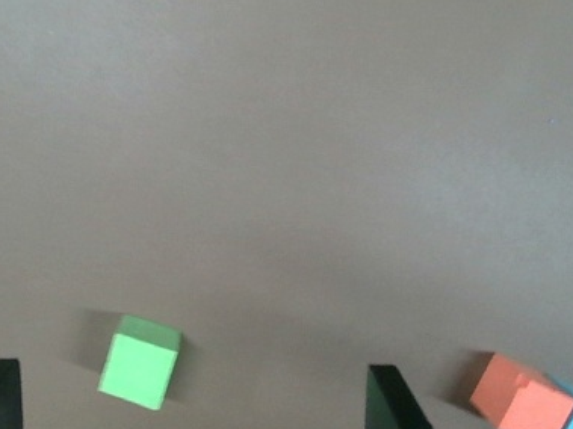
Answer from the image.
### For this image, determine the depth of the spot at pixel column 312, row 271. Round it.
62 centimetres

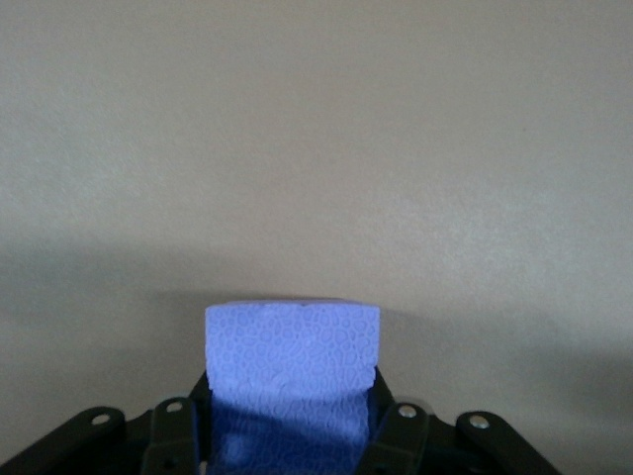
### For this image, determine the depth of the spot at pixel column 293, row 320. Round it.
13 centimetres

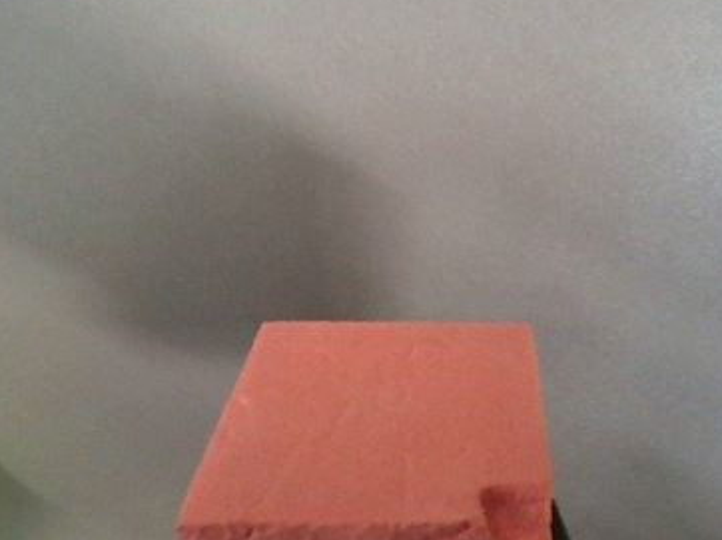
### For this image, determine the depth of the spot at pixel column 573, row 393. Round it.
25 centimetres

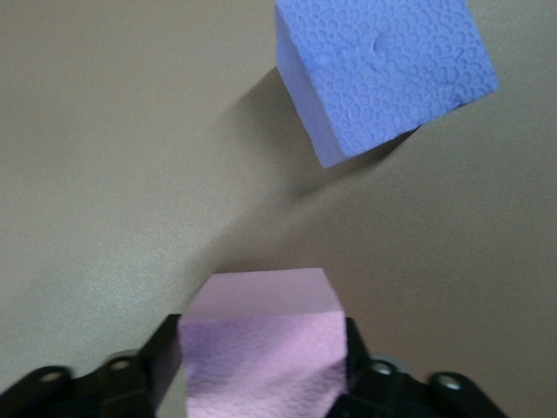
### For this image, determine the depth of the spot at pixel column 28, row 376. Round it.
10 centimetres

